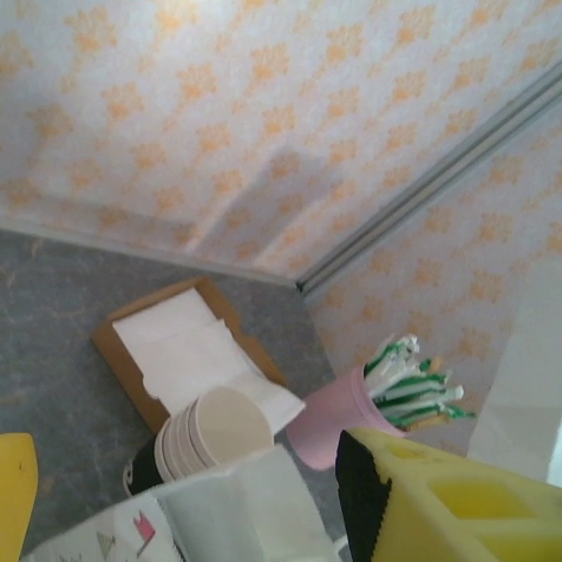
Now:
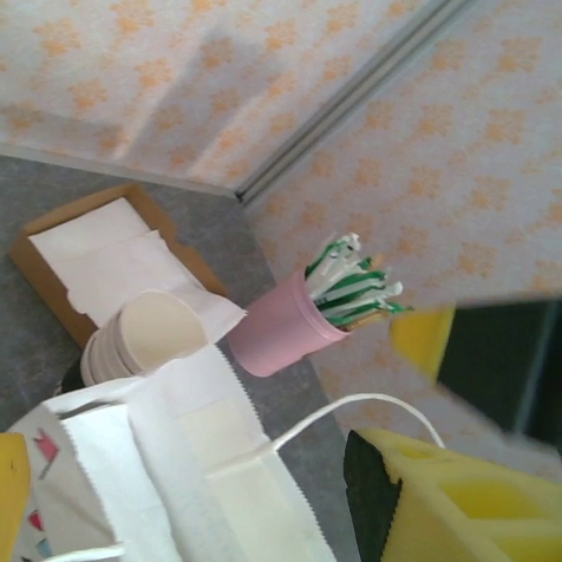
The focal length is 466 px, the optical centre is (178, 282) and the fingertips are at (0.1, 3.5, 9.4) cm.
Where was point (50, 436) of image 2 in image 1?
[147, 519]
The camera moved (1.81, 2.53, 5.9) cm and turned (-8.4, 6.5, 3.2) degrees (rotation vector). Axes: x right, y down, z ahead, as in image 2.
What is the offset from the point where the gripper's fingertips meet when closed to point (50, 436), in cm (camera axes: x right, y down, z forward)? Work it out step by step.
In image 1: (147, 519)
Lens distortion: small
Corrected for the turn = (147, 519) rotated by (8.4, -6.5, -3.2) degrees = (108, 443)
Disparity in x = 108 - 50 = 58 px
Pixels from centre = 108 - 178 = -70 px
Depth = (focal length * move right - pixels from centre * move ahead) / disparity = (466 * 1.81 - (-70) * 5.9) / 58 = (843.46 - (-413)) / 58 = 1256.46 / 58 = 21.7 cm
Right of the camera = (x - centre x) * depth / focal length = (50 - 178) * 21.7 / 466 = -6.0 cm
Down from the camera = (y - centre y) * depth / focal length = (436 - 282) * 21.7 / 466 = 7.2 cm
From the fingertips = (right, down, depth) - fingertips = (-6.0, 7.2, 21.7) - (0.1, 3.5, 9.4) = (-6.1, 3.7, 12.3) cm
Between the fingers? no
